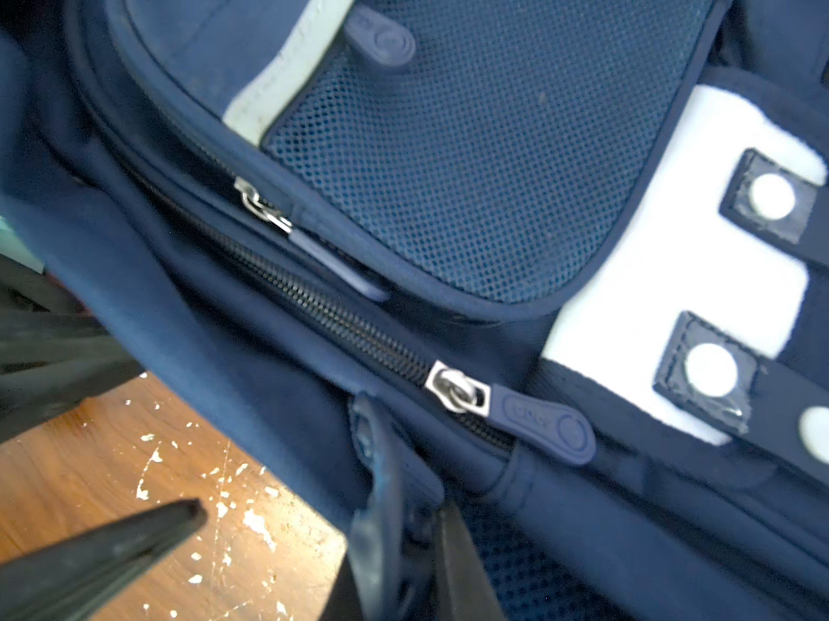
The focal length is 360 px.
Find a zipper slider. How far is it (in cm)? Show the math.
Pixel: (551, 425)
Endpoints: (429, 373), (595, 447)
Size in the image = √((595 - 429)² + (447 - 373)²) = 182 px
Physical size ≈ 5.4 cm
Depth = focal length · physical size / size in the image = 360 · 5.4 / 182 = 10.7 cm
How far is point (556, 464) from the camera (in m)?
0.111
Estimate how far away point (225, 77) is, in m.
0.096
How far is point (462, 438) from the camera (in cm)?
11.0
